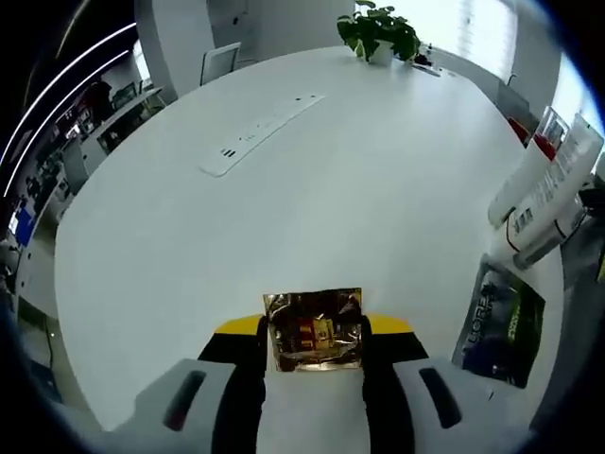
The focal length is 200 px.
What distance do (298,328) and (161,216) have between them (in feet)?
0.730

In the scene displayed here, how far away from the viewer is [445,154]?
0.239m

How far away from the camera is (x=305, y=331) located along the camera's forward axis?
108 millimetres

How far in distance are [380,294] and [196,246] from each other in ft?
0.587

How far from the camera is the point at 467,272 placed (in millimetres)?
143

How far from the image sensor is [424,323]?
12.7 cm

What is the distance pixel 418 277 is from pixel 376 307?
0.047m

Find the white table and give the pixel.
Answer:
[312,208]

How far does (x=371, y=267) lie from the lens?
0.159 metres

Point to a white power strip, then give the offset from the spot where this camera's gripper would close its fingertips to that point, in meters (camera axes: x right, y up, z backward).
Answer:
(260, 131), offset (-0.072, 0.201, -0.164)

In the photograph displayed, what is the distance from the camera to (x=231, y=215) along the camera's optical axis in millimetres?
199

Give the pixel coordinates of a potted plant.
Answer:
(378,33)

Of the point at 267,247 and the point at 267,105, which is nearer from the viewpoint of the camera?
the point at 267,247

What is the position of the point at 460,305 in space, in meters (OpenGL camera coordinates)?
(0.137, -0.070, -0.129)

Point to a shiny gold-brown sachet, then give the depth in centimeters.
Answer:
(315, 330), 10.8 centimeters

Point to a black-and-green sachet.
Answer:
(500, 327)

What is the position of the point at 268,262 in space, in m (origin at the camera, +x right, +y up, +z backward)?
(-0.033, -0.031, -0.168)

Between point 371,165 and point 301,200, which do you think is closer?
point 301,200

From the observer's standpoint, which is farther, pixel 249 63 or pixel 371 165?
pixel 249 63

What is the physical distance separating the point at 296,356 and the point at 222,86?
752 mm

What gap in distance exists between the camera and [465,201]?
0.619ft

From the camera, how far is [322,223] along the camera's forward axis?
0.186 metres
